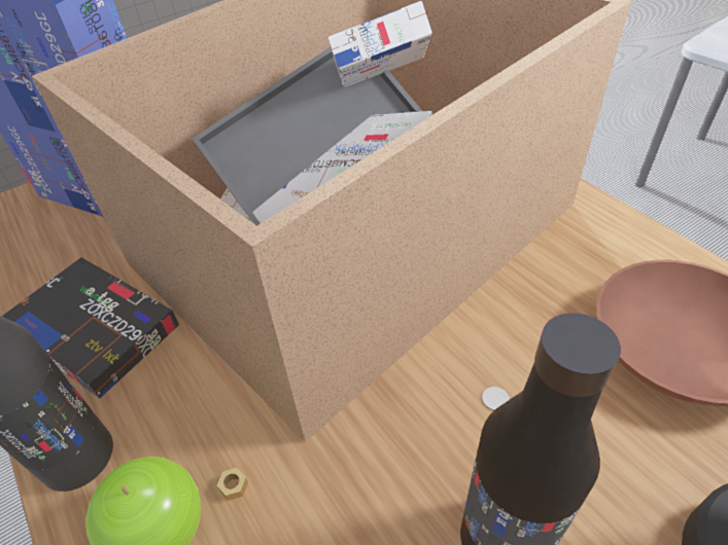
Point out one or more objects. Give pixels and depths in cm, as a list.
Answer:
- bowl (685, 330): 50.3 cm
- bottle (539, 453): 25.9 cm
- box (381, 44): 46.5 cm
- nut (228, 478): 42.5 cm

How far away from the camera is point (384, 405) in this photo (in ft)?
1.537

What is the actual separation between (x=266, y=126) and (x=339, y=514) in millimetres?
350

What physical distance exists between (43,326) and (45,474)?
0.531 ft

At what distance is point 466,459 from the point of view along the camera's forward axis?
1.421 feet

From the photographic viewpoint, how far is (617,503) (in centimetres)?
40.6

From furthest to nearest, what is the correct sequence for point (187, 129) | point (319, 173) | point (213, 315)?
point (187, 129) → point (319, 173) → point (213, 315)

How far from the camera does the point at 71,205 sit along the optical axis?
675mm

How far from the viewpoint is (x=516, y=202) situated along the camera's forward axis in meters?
0.513

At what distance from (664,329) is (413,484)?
0.269 m

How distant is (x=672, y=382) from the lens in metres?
0.467

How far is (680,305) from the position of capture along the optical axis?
1.693 feet

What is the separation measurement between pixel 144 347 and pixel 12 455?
0.145 metres

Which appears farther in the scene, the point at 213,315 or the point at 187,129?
the point at 187,129

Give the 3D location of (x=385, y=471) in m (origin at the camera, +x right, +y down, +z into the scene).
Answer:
(0.016, 0.154, 0.429)

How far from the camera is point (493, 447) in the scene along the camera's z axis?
0.281 metres

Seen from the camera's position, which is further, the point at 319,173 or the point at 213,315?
the point at 319,173

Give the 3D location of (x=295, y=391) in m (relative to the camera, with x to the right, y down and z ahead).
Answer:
(-0.050, 0.085, 0.396)
